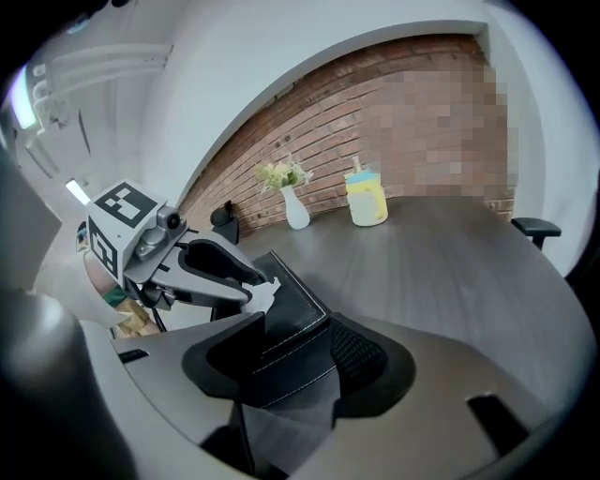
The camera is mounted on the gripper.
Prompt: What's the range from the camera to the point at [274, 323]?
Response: 0.123 meters.

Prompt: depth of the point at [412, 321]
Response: 0.144 meters.

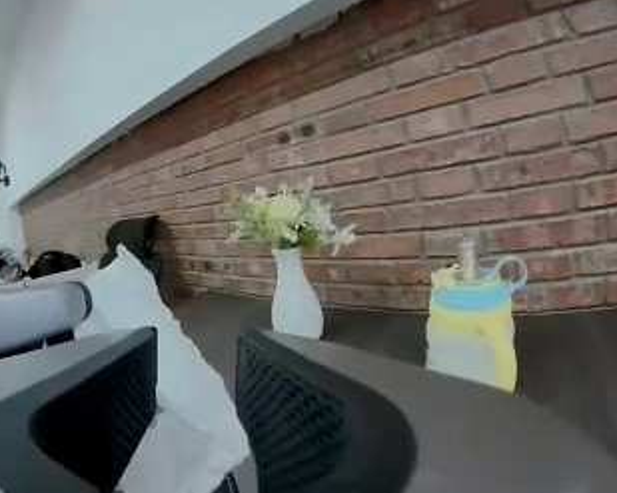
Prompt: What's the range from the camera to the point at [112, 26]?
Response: 0.794 meters.

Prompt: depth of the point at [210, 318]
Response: 0.806 meters.

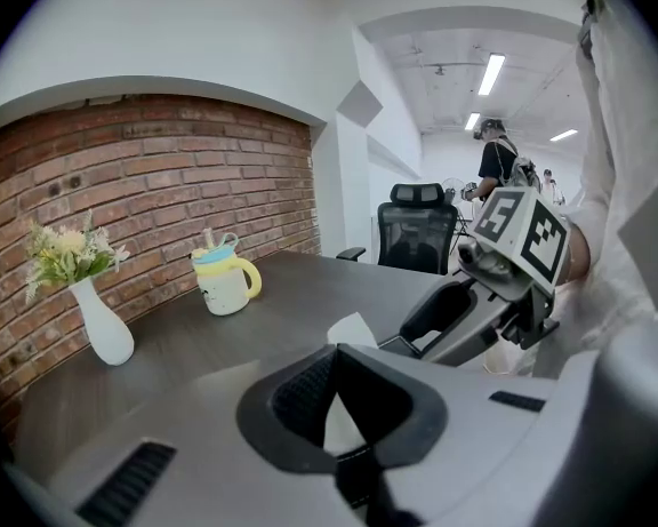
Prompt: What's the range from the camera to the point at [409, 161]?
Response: 2.588 meters.

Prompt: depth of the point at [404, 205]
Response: 1.081 meters.

